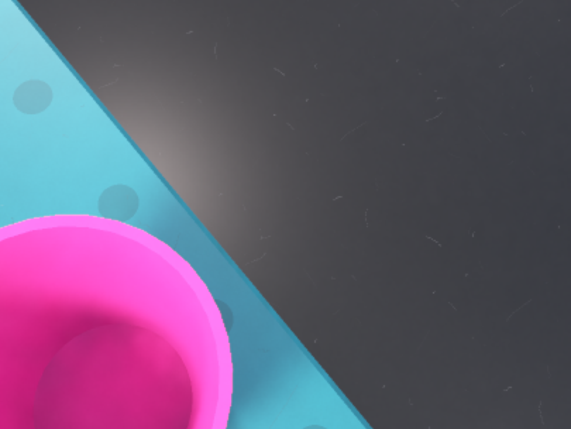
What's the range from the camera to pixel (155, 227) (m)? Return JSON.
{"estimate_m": 0.261}
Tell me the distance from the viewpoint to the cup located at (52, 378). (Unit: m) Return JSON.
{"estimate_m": 0.241}
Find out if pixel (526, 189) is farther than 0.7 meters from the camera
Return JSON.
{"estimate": true}
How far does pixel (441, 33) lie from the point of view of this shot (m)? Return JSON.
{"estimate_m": 1.084}
